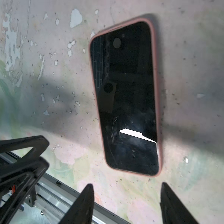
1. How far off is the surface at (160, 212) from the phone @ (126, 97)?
14.1 cm
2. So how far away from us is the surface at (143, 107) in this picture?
12.8 cm
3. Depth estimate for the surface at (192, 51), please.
10.6 cm
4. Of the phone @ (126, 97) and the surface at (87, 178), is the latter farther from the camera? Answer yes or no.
yes
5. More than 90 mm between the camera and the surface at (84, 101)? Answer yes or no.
yes
